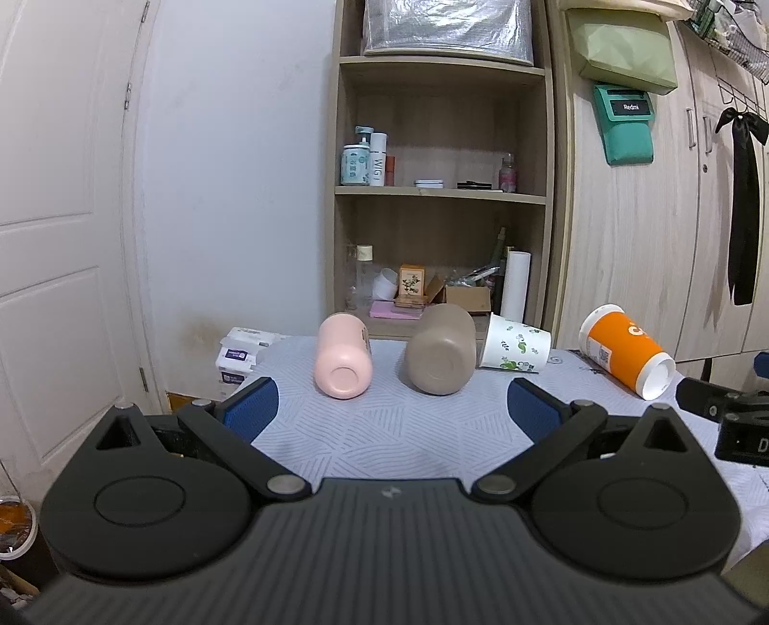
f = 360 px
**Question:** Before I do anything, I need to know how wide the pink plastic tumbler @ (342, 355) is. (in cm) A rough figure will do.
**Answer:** My estimate is 6 cm.

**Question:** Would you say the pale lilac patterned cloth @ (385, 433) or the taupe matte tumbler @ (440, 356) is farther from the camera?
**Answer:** Looks like the taupe matte tumbler.

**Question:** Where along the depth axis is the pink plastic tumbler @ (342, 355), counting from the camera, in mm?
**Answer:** The pink plastic tumbler @ (342, 355) sits about 344 mm away.

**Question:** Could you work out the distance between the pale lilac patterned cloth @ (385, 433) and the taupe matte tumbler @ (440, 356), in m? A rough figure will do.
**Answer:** ~0.10 m

